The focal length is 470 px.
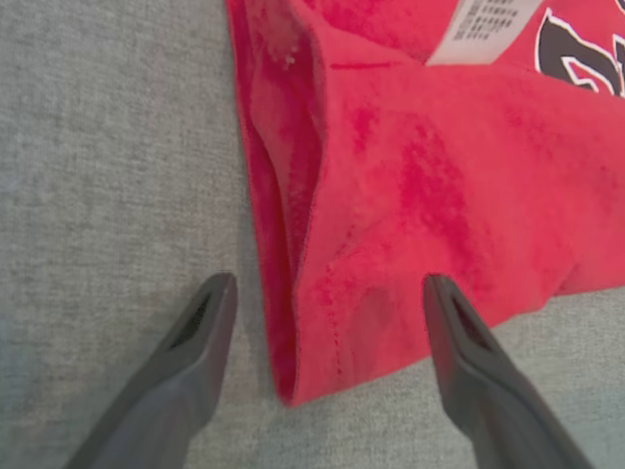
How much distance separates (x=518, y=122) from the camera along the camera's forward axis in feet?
0.523

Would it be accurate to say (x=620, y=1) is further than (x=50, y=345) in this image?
Yes

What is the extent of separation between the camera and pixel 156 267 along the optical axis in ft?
0.335

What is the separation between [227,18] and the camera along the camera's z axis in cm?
12.1

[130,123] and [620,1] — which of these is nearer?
[130,123]

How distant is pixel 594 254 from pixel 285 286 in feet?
0.420

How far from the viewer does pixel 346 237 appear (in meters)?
0.119

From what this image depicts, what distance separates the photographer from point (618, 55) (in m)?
0.213

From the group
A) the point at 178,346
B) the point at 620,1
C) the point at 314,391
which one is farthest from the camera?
the point at 620,1

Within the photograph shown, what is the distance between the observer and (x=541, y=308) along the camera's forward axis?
0.163 metres

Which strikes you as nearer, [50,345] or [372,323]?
[50,345]

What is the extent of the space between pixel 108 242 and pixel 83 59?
0.040 metres

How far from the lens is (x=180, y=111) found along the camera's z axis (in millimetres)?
110

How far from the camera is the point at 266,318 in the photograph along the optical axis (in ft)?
0.371

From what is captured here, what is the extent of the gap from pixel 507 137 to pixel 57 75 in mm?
130

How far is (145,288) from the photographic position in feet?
0.329

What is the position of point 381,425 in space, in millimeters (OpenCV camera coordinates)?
(19, 52, 125)

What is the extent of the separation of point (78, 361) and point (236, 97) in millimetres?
70

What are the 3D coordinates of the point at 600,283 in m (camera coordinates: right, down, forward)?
(0.113, 0.019, 0.181)

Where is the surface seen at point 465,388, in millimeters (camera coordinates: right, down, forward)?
(27, 27, 80)

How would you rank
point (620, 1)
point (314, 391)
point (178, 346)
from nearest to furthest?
point (178, 346) < point (314, 391) < point (620, 1)

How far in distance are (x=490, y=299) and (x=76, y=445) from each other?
117mm

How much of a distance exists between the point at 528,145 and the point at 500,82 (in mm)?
24
